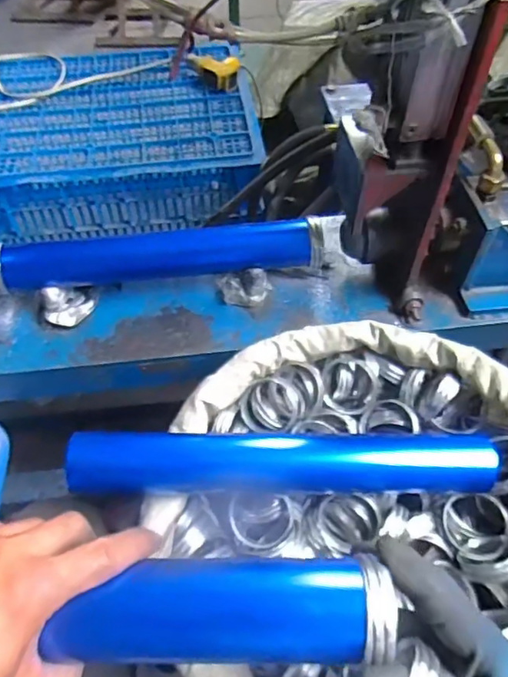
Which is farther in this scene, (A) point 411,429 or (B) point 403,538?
(A) point 411,429

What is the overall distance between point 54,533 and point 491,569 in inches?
14.04

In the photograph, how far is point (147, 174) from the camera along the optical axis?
0.98m

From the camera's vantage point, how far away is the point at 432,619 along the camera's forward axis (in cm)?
28.5

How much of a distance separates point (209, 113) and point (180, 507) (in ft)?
2.72

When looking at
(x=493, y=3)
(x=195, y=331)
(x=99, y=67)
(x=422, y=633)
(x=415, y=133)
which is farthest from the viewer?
(x=99, y=67)

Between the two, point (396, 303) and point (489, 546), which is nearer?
point (489, 546)

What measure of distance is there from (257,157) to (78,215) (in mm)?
363

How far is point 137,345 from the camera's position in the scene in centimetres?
58.3

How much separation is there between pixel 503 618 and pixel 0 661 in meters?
0.38

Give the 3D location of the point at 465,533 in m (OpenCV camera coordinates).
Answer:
(0.196, 0.181, 0.502)

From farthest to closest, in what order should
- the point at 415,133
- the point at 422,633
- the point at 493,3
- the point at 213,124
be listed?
the point at 213,124, the point at 415,133, the point at 493,3, the point at 422,633

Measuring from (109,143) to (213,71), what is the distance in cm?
26.4

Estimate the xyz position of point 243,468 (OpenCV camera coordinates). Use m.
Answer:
(-0.011, 0.129, 0.534)

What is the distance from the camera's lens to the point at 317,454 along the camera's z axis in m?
0.55

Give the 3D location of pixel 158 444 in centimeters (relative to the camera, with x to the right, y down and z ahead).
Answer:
(-8.8, 9.8, 49.9)

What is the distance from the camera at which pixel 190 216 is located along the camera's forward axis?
1.06 metres

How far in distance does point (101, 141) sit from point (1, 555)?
2.936 feet

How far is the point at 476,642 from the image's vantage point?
277 mm

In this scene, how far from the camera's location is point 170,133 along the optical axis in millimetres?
1029

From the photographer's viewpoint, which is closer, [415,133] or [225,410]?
[415,133]

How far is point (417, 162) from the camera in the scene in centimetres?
47.6

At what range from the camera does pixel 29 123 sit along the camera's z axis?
1.04 metres
